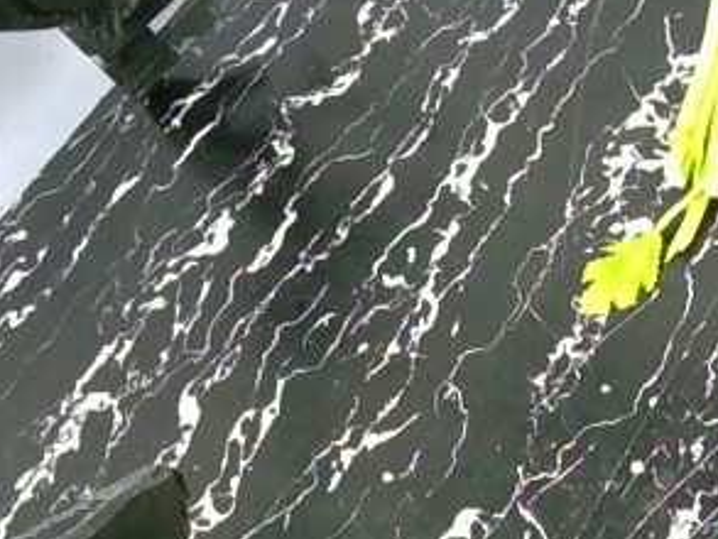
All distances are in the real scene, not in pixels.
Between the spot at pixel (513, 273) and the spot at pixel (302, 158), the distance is 8.4 inches.
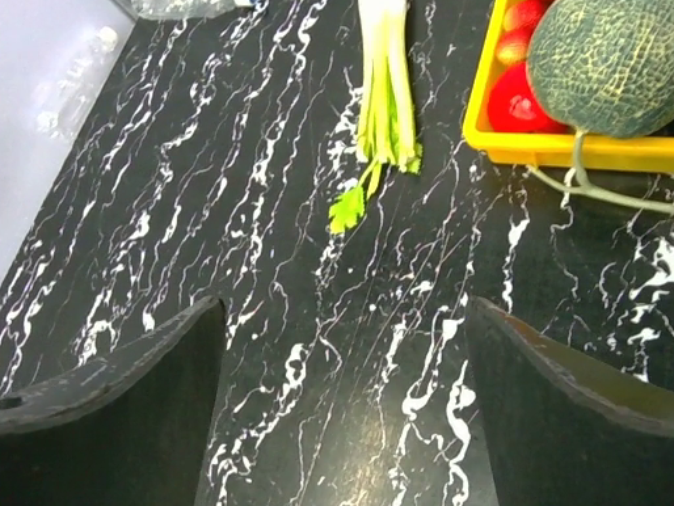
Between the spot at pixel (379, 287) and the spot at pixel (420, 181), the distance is 4.8 inches.
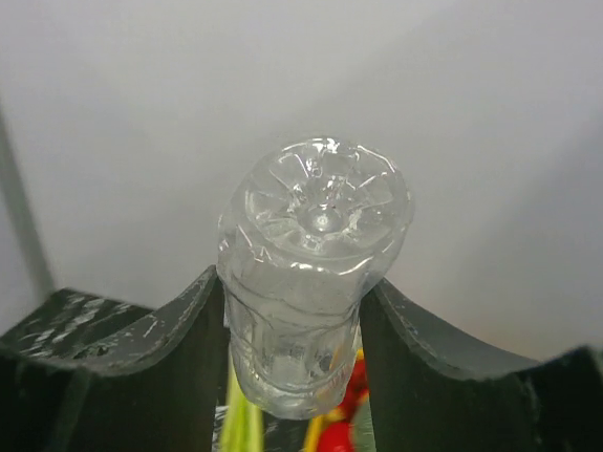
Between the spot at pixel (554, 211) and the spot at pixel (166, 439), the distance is 25.2 inches.
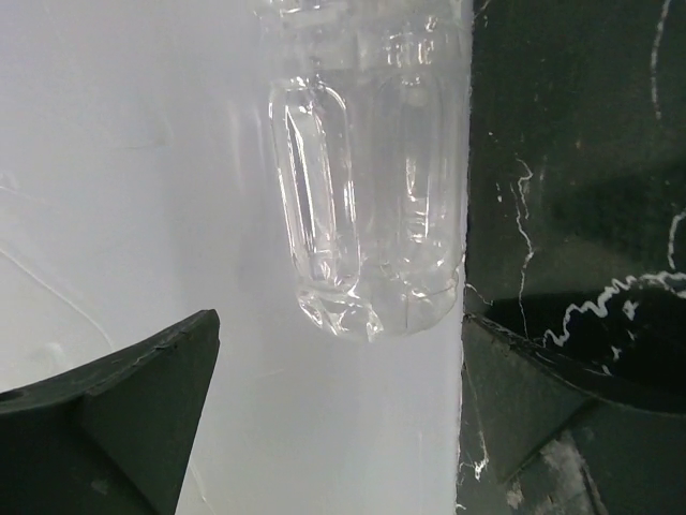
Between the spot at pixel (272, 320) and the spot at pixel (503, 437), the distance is 3.7 inches.
